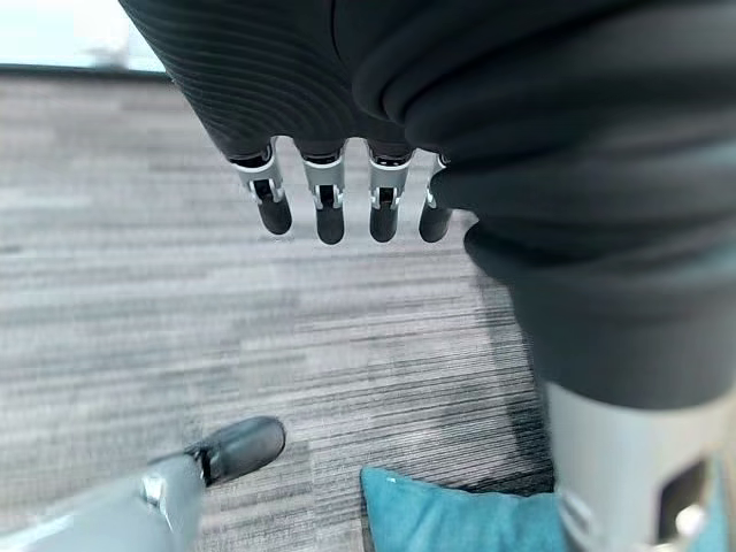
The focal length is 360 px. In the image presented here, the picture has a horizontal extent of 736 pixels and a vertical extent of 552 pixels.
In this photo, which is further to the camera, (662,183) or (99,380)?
(99,380)

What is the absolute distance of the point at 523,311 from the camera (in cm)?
6.8

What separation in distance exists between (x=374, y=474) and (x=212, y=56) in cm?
52.5

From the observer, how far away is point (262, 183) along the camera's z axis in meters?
0.15

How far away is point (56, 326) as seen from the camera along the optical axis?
506mm

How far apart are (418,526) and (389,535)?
0.04 metres

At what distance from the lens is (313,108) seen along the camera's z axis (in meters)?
0.09

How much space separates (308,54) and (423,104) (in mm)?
26

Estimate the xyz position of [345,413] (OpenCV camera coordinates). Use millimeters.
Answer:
(-46, 176, 543)

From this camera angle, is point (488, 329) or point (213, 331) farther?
point (488, 329)

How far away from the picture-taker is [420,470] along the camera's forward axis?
53.2cm

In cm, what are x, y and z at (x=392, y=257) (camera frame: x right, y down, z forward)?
(3.0, -7.3, 65.1)

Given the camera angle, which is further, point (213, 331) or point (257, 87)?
point (213, 331)

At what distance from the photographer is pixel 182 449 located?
0.49 meters

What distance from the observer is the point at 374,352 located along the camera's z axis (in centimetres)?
58.3

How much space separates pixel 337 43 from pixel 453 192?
1.38 inches

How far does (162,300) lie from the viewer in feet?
1.79
